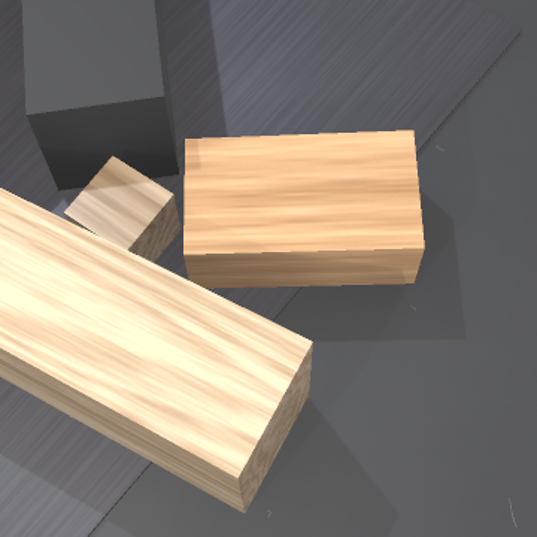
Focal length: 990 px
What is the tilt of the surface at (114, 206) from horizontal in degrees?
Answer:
0
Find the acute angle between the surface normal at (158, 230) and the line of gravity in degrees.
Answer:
90
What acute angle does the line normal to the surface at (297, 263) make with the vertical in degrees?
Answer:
90
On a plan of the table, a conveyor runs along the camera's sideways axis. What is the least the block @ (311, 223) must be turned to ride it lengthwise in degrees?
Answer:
1
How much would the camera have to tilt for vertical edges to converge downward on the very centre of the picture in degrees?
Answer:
24
